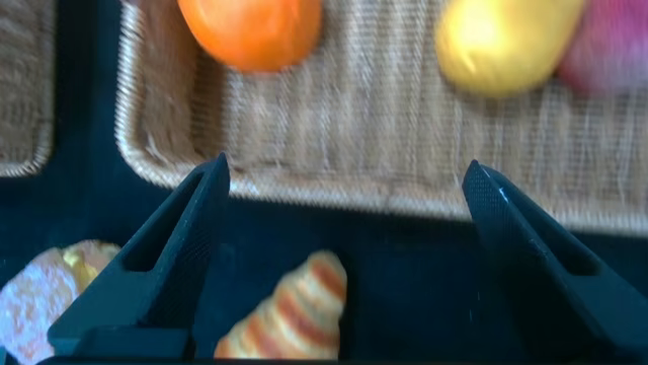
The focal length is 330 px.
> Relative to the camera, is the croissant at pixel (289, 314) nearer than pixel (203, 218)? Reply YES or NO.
NO
